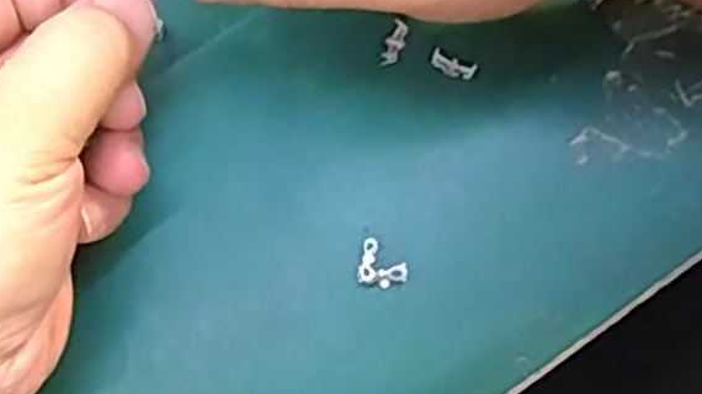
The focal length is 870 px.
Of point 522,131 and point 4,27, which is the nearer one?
point 4,27

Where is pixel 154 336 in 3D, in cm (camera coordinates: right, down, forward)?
(-5.3, 3.8, 23.1)

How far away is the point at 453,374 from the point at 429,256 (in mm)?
33

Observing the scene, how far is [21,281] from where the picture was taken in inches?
6.64

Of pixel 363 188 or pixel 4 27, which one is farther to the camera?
pixel 363 188

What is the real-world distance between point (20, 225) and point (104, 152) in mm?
42

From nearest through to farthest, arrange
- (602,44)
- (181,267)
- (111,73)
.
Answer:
1. (111,73)
2. (181,267)
3. (602,44)

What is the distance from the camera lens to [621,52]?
262mm

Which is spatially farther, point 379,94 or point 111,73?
point 379,94

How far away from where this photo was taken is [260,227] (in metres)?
0.241

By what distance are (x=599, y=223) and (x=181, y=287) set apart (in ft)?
0.384

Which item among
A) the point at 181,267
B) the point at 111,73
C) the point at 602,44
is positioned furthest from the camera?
the point at 602,44

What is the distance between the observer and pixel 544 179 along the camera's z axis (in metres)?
0.250

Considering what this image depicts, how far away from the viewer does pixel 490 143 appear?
25.1cm

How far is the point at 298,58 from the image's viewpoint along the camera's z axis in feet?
0.825

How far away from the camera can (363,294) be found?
238mm

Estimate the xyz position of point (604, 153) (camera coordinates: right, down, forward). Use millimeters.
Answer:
(71, -12, 253)

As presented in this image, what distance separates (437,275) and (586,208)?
4.6 centimetres

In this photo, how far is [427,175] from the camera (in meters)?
0.248

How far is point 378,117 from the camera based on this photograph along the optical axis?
25.0cm

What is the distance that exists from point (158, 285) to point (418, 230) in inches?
2.88

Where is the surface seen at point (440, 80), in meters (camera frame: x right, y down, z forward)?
(0.025, -0.033, 0.253)
